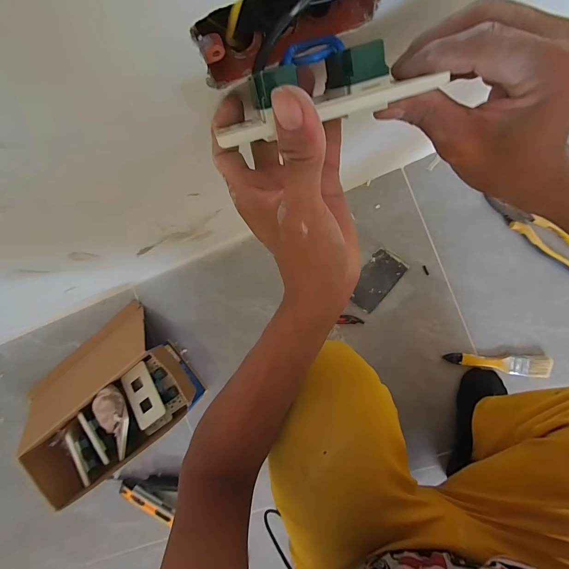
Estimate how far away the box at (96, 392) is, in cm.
68.6
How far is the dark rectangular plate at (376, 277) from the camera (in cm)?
63.7
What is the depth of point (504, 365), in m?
0.608
